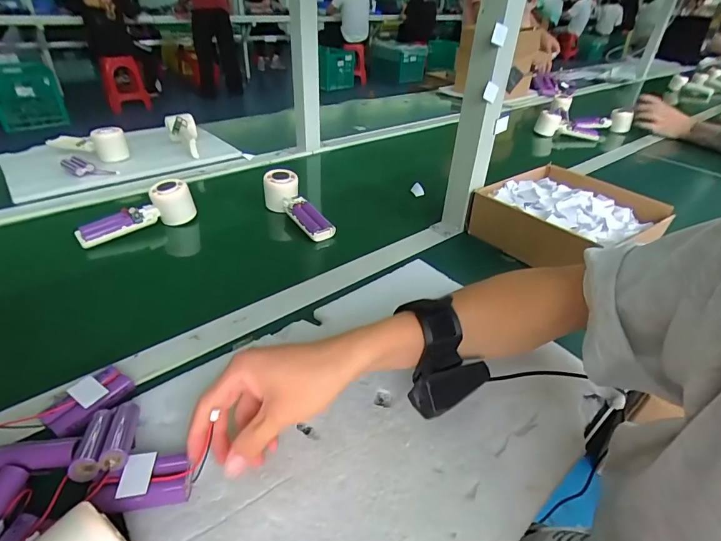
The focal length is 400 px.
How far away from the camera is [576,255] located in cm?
50.1

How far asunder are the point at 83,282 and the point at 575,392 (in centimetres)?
64.2

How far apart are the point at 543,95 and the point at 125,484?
5.650ft

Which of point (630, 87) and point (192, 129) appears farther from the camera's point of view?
point (630, 87)

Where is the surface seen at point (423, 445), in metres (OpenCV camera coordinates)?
(0.053, 0.146, 0.336)

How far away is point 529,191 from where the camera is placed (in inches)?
23.80

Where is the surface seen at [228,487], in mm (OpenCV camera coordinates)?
(-98, 161, 300)

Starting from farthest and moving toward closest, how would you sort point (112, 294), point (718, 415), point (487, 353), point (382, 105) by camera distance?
point (382, 105) > point (112, 294) > point (487, 353) > point (718, 415)

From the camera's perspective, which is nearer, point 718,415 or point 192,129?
point 718,415

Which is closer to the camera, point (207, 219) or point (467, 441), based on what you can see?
point (467, 441)

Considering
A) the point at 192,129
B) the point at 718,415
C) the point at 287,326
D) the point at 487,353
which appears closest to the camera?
the point at 718,415

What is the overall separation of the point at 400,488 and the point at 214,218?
20.73 inches

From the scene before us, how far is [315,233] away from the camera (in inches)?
23.76

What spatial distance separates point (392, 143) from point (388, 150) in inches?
1.21

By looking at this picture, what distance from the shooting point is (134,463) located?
0.955 ft

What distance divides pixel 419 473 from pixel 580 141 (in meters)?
1.12

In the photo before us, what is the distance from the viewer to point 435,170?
978mm

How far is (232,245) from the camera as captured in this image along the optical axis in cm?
68.4

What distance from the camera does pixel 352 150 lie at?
1.00 m

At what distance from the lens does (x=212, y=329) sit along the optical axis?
447 millimetres

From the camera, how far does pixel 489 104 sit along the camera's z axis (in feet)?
1.76

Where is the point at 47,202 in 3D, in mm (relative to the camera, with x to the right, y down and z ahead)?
(-513, -112, 661)

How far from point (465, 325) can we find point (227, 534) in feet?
0.78
